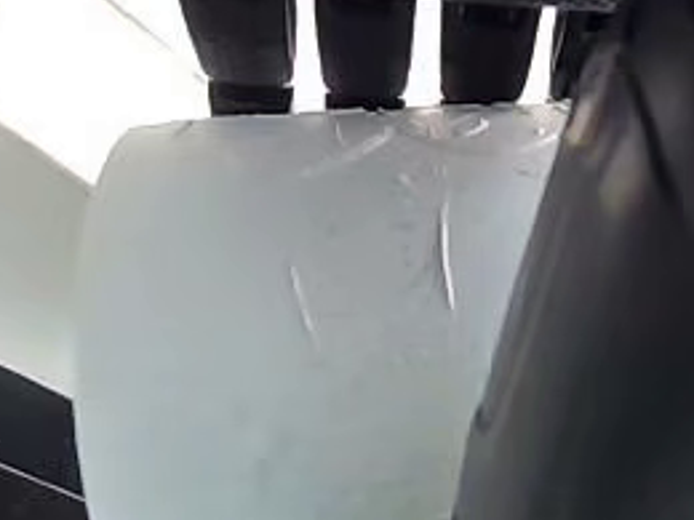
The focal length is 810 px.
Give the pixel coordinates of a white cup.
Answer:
(281, 348)

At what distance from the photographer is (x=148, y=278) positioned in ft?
0.340

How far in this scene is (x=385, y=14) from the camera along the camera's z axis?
0.119 m

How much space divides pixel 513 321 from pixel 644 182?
0.021 meters

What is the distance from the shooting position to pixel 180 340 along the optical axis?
102mm

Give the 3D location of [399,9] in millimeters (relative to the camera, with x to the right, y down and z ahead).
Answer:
(8, -37, 119)

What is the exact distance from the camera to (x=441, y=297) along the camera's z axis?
9.7 centimetres

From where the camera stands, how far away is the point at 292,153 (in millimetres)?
108

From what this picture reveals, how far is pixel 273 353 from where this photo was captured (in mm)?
101

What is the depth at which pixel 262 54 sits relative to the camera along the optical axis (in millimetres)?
130

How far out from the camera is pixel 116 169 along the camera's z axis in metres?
0.110

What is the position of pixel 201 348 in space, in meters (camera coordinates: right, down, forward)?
(-0.016, 0.010, 0.102)
